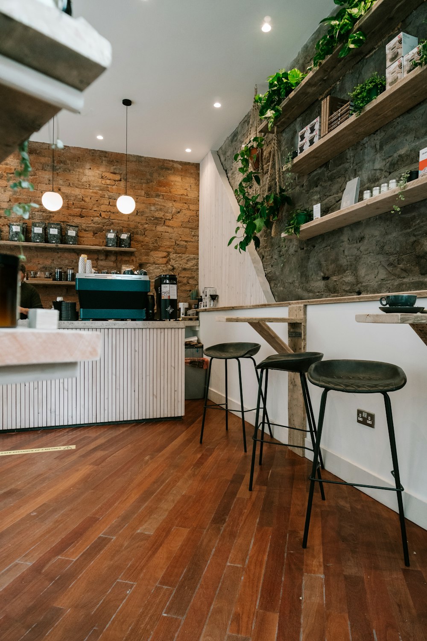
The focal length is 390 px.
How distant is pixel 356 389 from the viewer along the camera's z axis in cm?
171

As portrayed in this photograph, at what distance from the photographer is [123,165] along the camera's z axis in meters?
6.27

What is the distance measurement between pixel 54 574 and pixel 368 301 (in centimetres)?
207

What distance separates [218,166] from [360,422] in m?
4.51

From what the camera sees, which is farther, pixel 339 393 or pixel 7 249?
pixel 7 249

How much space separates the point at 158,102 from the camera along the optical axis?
15.6 ft

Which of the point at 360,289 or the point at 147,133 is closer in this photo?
the point at 360,289

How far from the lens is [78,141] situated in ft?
19.3

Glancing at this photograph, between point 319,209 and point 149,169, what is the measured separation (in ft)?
13.3

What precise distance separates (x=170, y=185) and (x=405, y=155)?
455cm

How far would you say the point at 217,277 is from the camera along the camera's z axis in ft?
18.6

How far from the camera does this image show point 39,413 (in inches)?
139

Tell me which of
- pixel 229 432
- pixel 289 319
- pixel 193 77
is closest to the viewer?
pixel 289 319

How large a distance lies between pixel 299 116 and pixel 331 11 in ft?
2.69

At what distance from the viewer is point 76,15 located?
12.5 ft

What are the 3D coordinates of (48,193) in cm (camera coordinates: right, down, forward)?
(-219, -168, 514)

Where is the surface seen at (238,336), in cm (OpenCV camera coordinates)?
(27, 18, 431)

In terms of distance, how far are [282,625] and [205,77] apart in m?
4.71

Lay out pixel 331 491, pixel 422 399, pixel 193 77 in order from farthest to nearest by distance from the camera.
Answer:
pixel 193 77, pixel 331 491, pixel 422 399

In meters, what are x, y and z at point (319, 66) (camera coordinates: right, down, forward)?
(0.83, -2.00, 3.05)

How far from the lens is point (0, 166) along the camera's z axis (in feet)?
17.4

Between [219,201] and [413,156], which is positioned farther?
[219,201]

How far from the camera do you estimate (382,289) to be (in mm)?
2742
